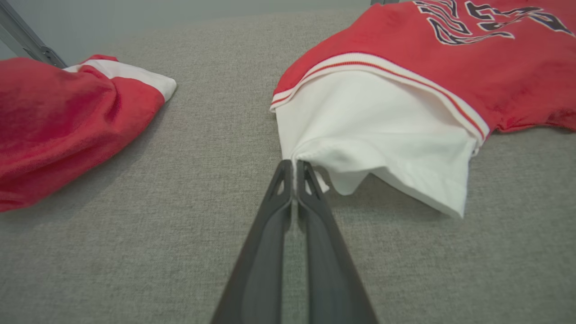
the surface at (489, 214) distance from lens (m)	0.120
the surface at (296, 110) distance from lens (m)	0.146
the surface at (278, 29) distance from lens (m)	0.258
